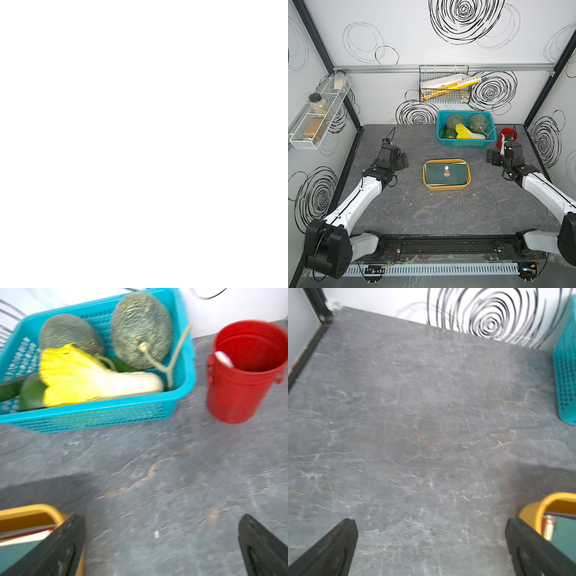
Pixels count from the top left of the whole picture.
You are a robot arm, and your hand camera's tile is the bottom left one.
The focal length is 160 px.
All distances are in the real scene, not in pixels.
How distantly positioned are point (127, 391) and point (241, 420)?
0.663ft

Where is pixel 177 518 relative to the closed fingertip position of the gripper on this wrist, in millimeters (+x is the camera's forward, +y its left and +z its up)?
(142, -40, -70)

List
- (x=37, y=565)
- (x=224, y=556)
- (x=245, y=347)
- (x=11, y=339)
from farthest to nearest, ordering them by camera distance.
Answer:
(x=11, y=339) → (x=245, y=347) → (x=224, y=556) → (x=37, y=565)

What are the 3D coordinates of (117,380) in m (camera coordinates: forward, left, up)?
(0.269, 0.042, 0.078)

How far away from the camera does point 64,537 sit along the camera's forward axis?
81 mm

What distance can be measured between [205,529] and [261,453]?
0.467ft

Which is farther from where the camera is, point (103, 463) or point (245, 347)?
point (103, 463)

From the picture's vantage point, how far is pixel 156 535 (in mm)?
235

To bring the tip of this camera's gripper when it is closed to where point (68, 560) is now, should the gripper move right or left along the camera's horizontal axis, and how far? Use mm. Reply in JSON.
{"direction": "left", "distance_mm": 49}

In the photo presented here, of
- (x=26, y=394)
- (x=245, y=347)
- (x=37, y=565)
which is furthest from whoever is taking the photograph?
(x=26, y=394)

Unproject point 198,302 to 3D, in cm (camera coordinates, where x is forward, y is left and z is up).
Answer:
(35.4, -12.5, 27.4)

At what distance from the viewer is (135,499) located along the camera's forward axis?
264 millimetres

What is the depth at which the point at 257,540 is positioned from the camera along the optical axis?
72mm

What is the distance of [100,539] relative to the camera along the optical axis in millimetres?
253

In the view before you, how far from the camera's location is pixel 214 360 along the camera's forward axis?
0.690ft

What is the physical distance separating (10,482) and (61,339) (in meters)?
0.268

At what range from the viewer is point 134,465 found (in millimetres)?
290

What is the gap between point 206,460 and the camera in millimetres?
260

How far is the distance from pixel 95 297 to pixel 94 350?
118 millimetres

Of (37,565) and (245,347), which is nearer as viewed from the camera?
(37,565)

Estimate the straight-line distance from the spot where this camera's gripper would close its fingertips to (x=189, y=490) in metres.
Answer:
0.169

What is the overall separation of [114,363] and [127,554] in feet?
1.057

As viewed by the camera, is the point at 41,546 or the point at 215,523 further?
the point at 215,523

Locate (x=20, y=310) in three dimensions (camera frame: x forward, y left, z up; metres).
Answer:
(0.387, 0.269, 0.250)

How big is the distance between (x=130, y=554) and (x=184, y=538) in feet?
0.262

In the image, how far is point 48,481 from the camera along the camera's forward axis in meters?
0.319

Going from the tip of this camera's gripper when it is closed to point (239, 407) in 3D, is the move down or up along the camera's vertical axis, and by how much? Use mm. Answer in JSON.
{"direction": "up", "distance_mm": 86}
